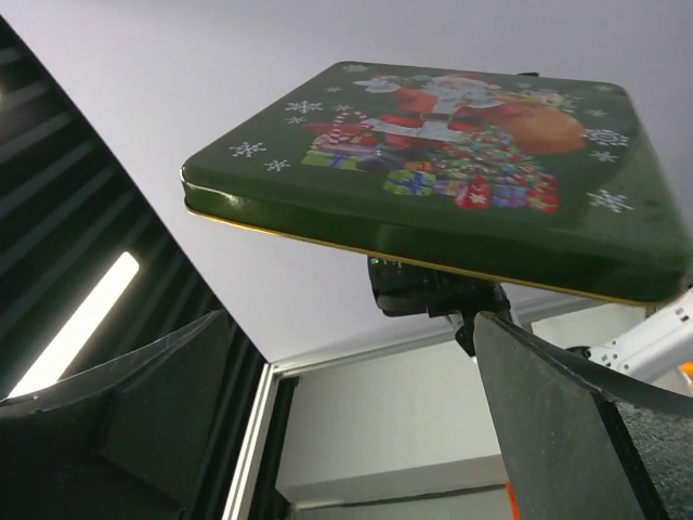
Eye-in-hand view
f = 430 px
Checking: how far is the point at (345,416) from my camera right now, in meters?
3.011 meters

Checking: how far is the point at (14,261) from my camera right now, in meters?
1.731 meters

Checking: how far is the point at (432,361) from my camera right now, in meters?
2.986 meters

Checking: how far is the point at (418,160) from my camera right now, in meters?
0.178 meters

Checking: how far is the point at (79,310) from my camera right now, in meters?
1.744 meters

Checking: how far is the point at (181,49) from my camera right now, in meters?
0.583 meters

